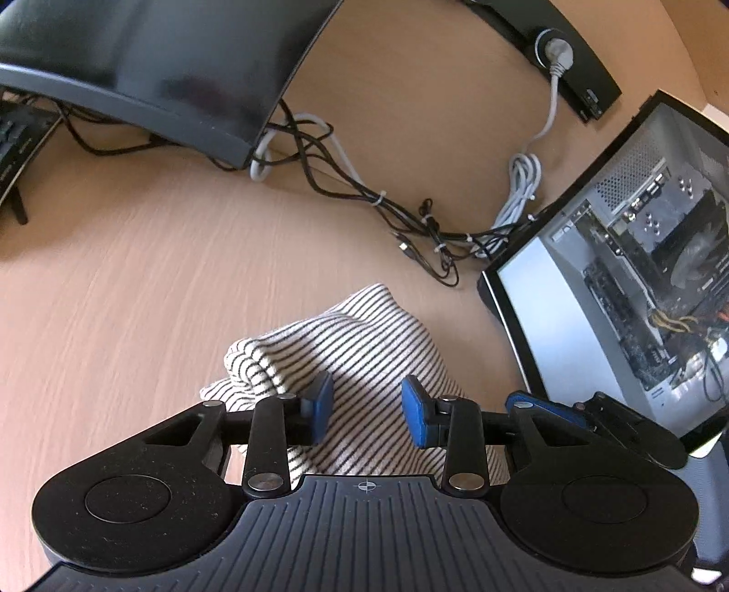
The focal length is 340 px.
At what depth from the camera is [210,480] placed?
0.187ft

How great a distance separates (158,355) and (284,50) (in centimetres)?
18.6

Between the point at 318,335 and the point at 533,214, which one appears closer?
the point at 318,335

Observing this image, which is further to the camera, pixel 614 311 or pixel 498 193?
pixel 498 193

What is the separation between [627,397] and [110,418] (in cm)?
42.1

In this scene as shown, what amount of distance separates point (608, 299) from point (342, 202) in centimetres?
39.1

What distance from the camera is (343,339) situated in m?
0.17

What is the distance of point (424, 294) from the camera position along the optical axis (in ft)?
1.26

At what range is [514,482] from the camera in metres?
0.06

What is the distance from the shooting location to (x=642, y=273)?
292mm

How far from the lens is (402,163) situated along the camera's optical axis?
41.4cm

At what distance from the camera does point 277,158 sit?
0.37 metres

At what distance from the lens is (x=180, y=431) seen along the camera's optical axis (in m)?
0.08

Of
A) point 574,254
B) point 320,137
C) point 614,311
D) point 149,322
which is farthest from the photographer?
point 574,254

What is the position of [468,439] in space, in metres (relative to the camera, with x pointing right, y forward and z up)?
(0.026, 0.076, -0.034)

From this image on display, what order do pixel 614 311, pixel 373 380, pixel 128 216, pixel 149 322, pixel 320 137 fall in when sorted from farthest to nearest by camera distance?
pixel 614 311 → pixel 320 137 → pixel 128 216 → pixel 149 322 → pixel 373 380

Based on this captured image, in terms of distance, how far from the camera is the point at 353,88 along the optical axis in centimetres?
33.5

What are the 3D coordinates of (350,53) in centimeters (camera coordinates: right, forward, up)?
(-1.4, 30.2, 26.5)

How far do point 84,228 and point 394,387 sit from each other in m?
0.24

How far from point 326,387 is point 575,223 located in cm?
44.4

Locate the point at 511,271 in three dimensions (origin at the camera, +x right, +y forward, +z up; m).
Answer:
(0.202, 0.441, 0.038)

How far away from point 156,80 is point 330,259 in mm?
224

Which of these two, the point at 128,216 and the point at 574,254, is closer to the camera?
the point at 128,216
